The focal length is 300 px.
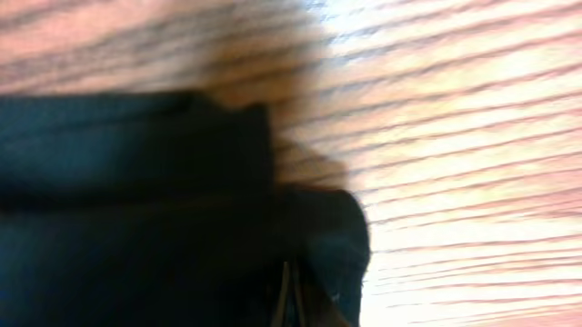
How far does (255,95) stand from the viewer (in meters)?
0.094

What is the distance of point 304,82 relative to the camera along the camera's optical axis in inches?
3.69

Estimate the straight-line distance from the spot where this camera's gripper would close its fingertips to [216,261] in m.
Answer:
0.035

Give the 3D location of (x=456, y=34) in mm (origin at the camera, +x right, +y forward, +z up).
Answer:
(52, 92, 41)

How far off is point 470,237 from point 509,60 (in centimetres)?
6.8

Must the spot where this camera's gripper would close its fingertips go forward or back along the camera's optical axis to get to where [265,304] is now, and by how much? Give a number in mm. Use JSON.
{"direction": "back", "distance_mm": 32}

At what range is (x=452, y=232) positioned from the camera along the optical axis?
0.118m

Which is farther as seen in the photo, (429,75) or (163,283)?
(163,283)

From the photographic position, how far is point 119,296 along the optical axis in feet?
0.389

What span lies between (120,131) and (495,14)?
0.408 feet

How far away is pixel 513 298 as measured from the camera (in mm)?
134

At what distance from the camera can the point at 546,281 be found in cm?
13.1

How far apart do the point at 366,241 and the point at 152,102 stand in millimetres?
92

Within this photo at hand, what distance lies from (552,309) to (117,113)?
20.2 centimetres

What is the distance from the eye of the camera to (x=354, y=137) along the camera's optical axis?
10.1cm

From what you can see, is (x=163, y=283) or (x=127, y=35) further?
(x=163, y=283)

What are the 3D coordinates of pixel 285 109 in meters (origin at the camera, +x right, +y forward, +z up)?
(-0.002, 0.096, 0.018)

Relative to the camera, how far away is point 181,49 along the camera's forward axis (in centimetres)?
8.8

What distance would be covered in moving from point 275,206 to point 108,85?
66mm

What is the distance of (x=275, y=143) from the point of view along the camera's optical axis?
10.0cm

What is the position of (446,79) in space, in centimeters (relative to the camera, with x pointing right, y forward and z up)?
(5.1, 9.7, 2.8)

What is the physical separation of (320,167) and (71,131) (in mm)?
83

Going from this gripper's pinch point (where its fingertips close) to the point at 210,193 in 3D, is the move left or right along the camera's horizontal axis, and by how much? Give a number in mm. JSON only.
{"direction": "left", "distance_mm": 28}

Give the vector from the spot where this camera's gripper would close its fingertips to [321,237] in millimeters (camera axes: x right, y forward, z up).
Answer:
(12, 19, 5)

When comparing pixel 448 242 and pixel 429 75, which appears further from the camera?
pixel 448 242
